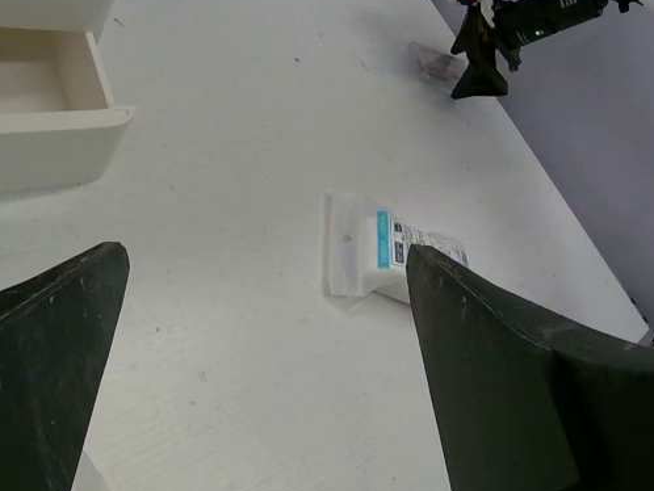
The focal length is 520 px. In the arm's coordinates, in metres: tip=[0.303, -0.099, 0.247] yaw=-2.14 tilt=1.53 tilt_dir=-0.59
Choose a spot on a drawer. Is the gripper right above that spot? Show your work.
Drawer: pixel (54, 130)
Spot straight below the gripper: (85, 422)
Gap right in the image ≈ -0.069 m
Gap up in the image ≈ 0.143 m
Image right, in the arm's axes = (cos(yaw), sin(yaw)) = (cos(-2.14), sin(-2.14)) = (-0.539, -0.842)
Image up, in the arm's axes = (-sin(yaw), cos(yaw)) = (0.842, -0.539)
Move = gap right × image right + gap up × image up = -0.069 × (-0.539, -0.842) + 0.143 × (0.842, -0.539) = (0.158, -0.019) m
New position = tip + move = (0.303, -0.099) + (0.158, -0.019) = (0.461, -0.118) m
Distance to move = √(0.158² + (-0.019)²) = 0.159 m
Lined up (within 0.02 m)? 0.159 ≥ 0.02, so no
